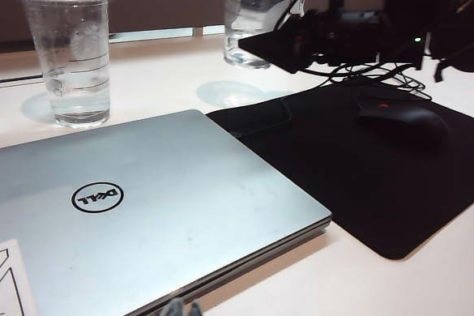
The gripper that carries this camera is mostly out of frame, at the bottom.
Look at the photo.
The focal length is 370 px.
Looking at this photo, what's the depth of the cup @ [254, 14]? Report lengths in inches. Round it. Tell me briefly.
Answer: The cup @ [254, 14] sits 16 inches from the camera.
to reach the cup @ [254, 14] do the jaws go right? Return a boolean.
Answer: true
